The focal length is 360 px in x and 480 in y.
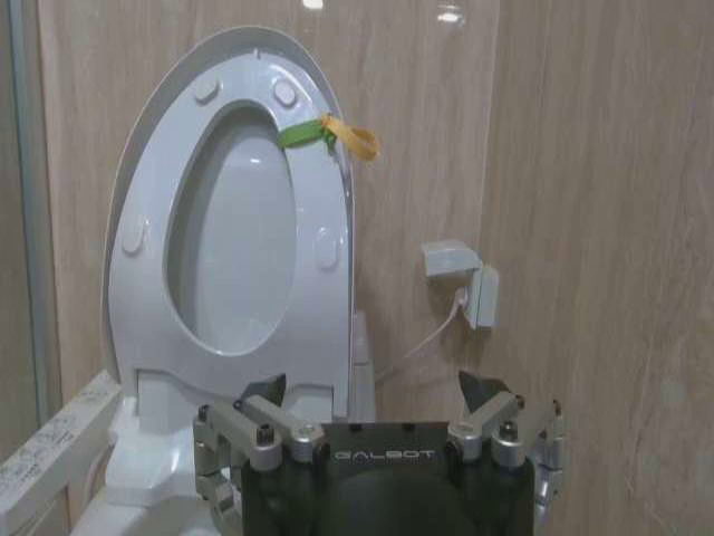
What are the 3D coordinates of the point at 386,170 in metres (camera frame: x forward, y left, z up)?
(0.865, -0.059, 0.188)

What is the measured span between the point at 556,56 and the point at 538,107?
0.074 metres

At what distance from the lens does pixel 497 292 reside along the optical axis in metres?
0.771

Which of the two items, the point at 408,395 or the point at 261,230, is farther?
the point at 408,395

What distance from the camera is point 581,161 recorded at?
528 millimetres

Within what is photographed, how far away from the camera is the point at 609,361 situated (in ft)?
1.462

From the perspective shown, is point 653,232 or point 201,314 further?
point 201,314

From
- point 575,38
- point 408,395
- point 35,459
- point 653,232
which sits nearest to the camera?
point 653,232

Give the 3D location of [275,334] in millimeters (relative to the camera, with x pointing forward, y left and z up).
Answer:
(527, 128, -66)

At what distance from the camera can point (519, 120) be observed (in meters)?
0.763

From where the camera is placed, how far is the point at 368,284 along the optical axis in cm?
89.1

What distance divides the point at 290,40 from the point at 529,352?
1.941 ft

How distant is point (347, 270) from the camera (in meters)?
0.509

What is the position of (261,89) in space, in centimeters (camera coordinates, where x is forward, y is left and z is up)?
(58.6, 16.5, 22.7)

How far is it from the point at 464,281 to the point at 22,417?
3.749 ft

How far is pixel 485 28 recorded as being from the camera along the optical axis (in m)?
0.835

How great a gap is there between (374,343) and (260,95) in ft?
1.685

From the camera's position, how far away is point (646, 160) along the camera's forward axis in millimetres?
405

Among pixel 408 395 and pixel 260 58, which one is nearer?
pixel 260 58

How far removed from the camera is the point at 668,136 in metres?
0.378

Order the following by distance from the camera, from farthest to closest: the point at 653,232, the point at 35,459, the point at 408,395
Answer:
the point at 408,395, the point at 35,459, the point at 653,232

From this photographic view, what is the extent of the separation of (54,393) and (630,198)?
128.1cm

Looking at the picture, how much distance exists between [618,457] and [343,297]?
36.8cm
